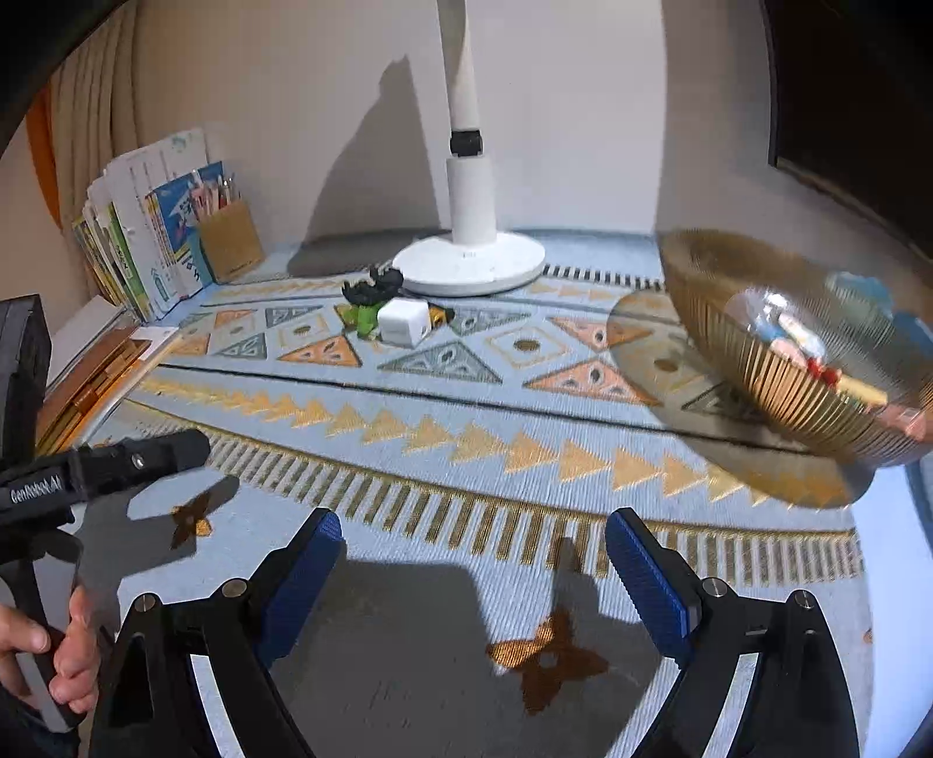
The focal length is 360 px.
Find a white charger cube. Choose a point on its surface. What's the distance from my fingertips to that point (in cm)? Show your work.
Where the fingertips would meet: pixel (473, 512), depth ≈ 12.9 cm
White charger cube: pixel (403, 319), depth ≈ 24.0 cm
Ahead = object depth - fingertip depth = 24.0 - 12.9 = 11.1 cm
Right of the fingertips ≈ -4.7 cm
Down from the fingertips ≈ -10.1 cm
Straight-line distance = √(ahead² + right² + down²) = √(11.1² + (-4.7)² + (-10.1)²) = 15.7 cm
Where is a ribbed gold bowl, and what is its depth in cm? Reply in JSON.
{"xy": [711, 267], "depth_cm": 24.0}
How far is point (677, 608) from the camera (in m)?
0.063
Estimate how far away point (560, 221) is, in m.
0.380
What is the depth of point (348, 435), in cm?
19.6
